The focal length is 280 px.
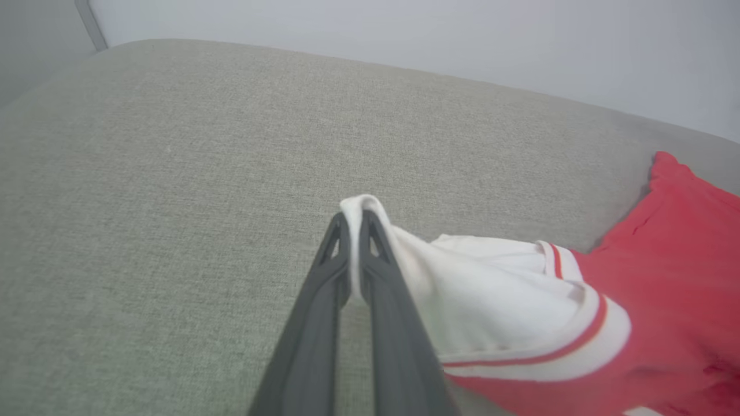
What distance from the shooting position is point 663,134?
0.38 metres

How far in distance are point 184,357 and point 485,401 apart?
143 mm

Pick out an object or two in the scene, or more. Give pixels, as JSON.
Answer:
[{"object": "white sleeve", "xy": [492, 300]}]

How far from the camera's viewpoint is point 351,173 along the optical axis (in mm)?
215

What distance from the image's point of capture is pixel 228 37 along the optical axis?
523 millimetres

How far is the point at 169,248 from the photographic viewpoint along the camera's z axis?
15.8 cm

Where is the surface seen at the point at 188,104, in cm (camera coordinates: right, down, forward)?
(-16.0, -8.5, 24.9)

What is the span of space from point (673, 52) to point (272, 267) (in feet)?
2.65

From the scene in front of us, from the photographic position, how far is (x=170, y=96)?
25.5 cm

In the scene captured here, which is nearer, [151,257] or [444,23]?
[151,257]

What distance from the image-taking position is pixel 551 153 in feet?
0.91

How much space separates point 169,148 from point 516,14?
0.57 meters

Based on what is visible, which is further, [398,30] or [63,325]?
[398,30]

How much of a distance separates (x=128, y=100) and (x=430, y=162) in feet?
0.90

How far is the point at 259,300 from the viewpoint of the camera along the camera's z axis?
0.15 m

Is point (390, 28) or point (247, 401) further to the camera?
point (390, 28)

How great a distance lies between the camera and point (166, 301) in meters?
0.14

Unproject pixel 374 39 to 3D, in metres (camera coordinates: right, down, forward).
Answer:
(0.013, -0.296, 0.517)
